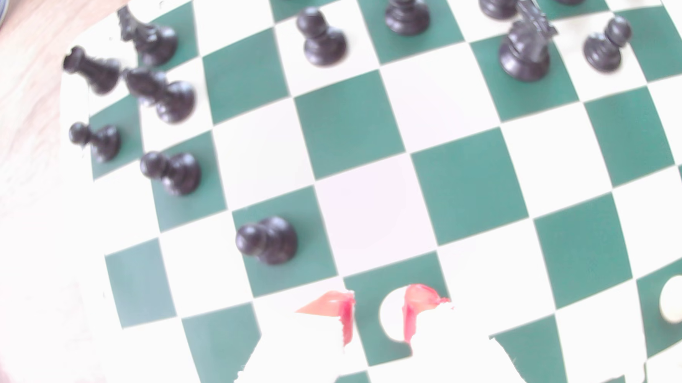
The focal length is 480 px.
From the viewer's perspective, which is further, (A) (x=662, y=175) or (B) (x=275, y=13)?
(B) (x=275, y=13)

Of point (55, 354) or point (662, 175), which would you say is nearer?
point (662, 175)

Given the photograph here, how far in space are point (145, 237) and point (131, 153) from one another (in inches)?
1.63

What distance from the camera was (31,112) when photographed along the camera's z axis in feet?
0.755

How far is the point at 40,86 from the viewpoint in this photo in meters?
0.231

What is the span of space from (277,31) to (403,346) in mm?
141

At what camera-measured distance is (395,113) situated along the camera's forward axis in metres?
0.180

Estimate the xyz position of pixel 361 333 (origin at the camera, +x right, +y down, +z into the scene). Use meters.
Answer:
(0.007, 0.053, 0.172)

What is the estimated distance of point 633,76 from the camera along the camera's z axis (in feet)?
0.527

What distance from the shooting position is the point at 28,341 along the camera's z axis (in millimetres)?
212

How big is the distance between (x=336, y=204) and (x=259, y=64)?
2.78 inches

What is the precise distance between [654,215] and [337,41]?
0.150m

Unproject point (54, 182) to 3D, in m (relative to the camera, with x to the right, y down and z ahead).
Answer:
(-0.161, -0.006, 0.216)

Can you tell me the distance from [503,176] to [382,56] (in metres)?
0.068

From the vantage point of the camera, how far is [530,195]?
0.165 metres

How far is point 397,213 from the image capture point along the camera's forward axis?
17.5 cm

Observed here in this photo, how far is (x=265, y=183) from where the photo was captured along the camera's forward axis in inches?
7.39

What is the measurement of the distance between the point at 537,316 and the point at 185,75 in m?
0.183

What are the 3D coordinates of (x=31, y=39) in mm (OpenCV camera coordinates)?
(-225, -112, 244)

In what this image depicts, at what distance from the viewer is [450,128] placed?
17.5 centimetres

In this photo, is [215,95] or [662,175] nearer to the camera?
[662,175]
